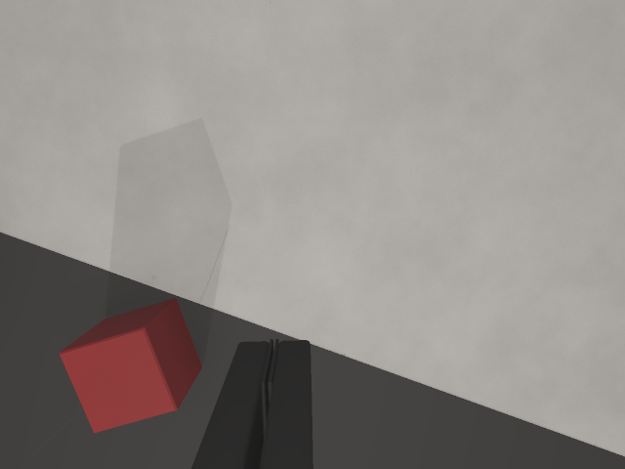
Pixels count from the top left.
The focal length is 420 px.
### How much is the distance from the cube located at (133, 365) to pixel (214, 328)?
That's roughly 2.4 inches.

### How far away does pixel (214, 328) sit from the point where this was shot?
Around 11.2 inches.

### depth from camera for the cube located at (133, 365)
9.2 inches.

